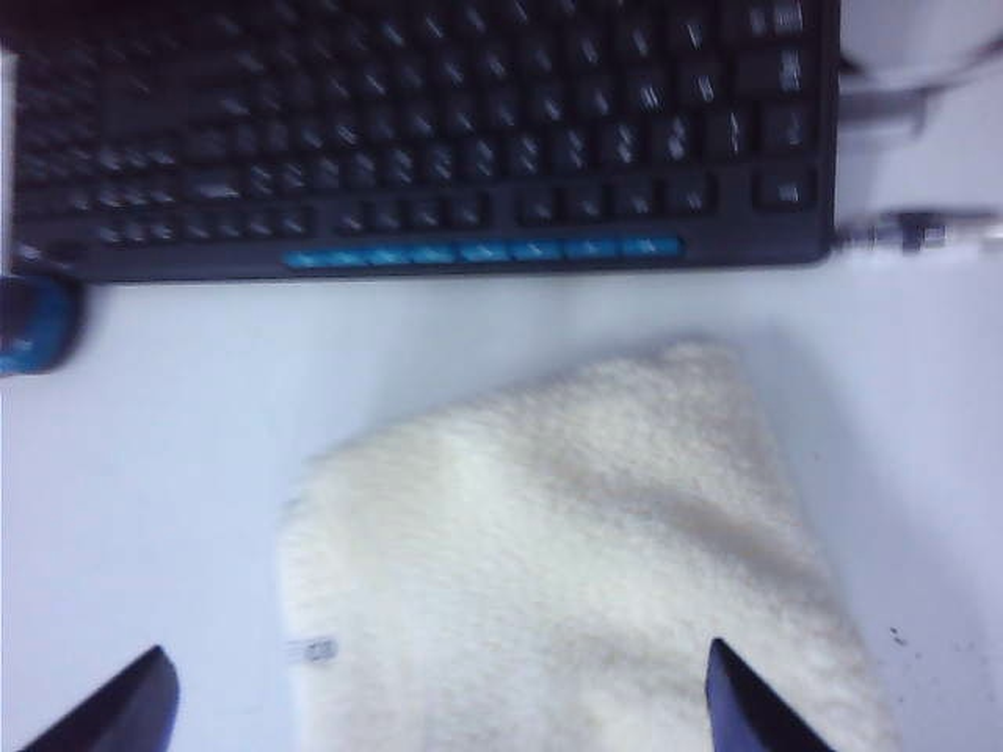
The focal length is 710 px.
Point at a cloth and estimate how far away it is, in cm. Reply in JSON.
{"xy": [521, 564], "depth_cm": 21.3}
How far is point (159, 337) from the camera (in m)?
0.373
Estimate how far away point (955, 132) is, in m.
0.246
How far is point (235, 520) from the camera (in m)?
0.320
